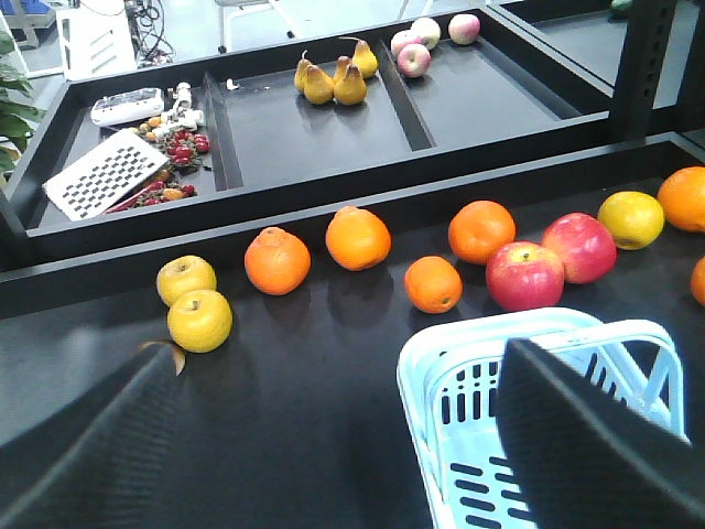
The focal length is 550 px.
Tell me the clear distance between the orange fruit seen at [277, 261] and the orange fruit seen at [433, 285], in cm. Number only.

14.2

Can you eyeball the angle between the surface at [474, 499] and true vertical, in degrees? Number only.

88

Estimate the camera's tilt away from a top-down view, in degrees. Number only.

49

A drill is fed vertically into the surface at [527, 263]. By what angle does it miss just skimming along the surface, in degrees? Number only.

78

